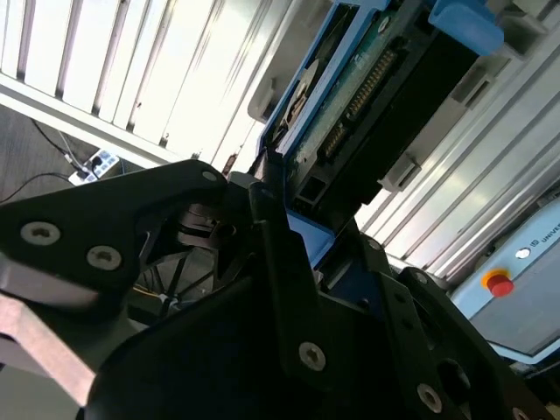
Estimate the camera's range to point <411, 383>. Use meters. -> 0.07m
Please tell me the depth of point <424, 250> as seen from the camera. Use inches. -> 19in
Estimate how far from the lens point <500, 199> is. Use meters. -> 0.44m
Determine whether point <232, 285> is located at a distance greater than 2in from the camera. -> yes
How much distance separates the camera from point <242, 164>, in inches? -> 17in
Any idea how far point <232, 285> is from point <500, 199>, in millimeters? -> 469mm
